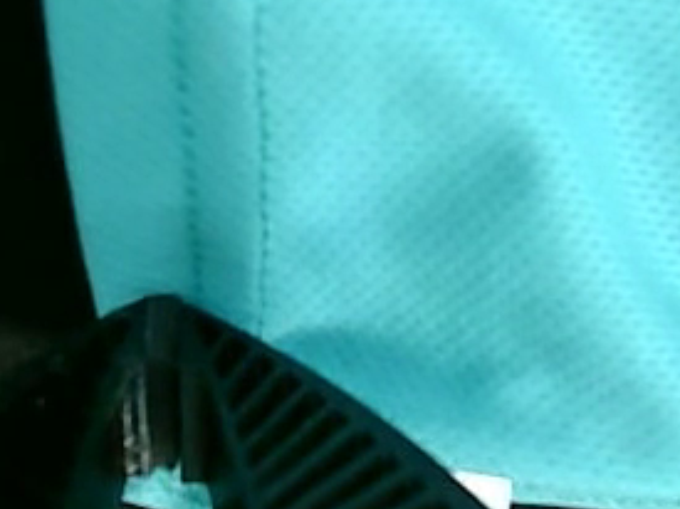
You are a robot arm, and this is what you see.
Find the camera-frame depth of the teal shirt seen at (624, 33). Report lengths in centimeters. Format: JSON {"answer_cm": 13.4}
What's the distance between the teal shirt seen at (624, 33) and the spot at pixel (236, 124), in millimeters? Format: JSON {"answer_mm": 48}
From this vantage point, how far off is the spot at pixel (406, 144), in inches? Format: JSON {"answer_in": 5.2}
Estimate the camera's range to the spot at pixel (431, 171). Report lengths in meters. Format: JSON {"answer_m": 0.132}
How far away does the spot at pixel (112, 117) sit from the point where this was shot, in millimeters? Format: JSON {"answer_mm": 130}
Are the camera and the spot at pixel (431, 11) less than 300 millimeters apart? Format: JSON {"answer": true}
